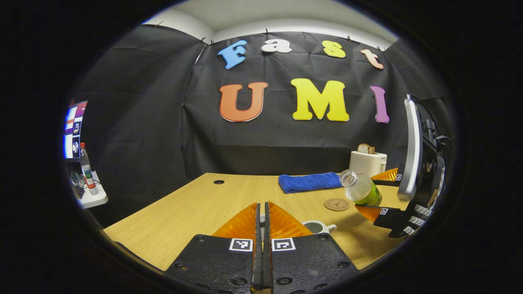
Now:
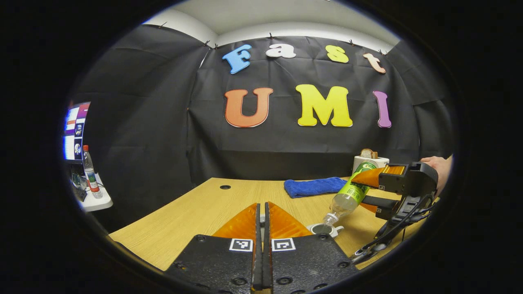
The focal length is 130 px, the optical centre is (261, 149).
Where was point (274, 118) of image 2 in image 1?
[268, 112]
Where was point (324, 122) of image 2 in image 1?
[320, 116]
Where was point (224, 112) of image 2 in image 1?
[218, 107]
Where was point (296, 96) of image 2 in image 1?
[291, 90]
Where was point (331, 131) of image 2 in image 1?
[327, 125]
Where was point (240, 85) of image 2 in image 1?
[234, 80]
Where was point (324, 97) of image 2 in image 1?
[320, 91]
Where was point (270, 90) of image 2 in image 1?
[265, 85]
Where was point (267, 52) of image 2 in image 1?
[262, 47]
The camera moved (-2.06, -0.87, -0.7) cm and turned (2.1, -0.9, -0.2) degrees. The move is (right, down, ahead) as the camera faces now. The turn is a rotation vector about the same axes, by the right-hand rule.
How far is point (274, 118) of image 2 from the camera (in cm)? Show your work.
Match in image 1: (268, 112)
Lens distortion: too large to triangulate
Depth: about 73.2 cm
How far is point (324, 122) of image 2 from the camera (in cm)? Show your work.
Match in image 1: (320, 116)
Lens distortion: too large to triangulate
Depth: about 67.3 cm
